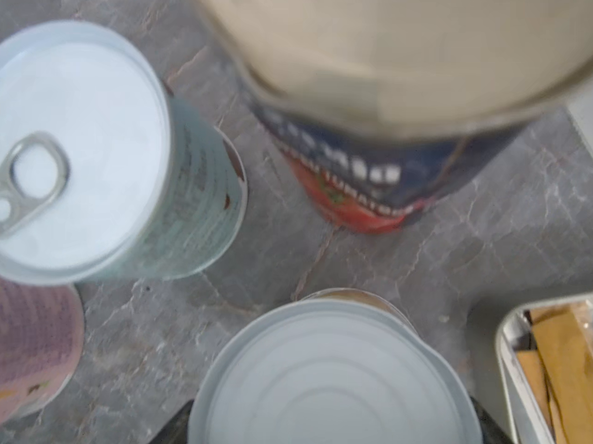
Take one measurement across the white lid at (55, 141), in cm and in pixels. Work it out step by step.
Real span ≈ 7.5 cm
Edges: (38, 282), (70, 21)
Span in pixels = √((70 − 38)² + (282 − 21)²) = 263 px
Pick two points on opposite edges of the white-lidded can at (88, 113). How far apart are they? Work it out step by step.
Real span ≈ 7.4 cm
Edges: (84, 22), (98, 278)
Span in pixels = √((98 − 84)² + (278 − 22)²) = 256 px
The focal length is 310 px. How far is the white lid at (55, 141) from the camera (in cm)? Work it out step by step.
Depth = focal length × real span / span in pixels = 310 × 7.5 / 263 = 8.8 cm
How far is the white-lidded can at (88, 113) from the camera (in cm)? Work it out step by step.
Depth = focal length × real span / span in pixels = 310 × 7.4 / 256 = 9.0 cm
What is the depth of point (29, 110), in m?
0.10
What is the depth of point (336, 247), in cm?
14.4
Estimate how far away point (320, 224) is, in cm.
14.6
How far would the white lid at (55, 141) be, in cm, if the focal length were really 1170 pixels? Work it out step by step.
Depth = focal length × real span / span in pixels = 1170 × 7.5 / 263 = 33.4 cm
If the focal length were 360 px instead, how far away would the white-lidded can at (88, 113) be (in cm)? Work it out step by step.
Depth = focal length × real span / span in pixels = 360 × 7.4 / 256 = 10.4 cm
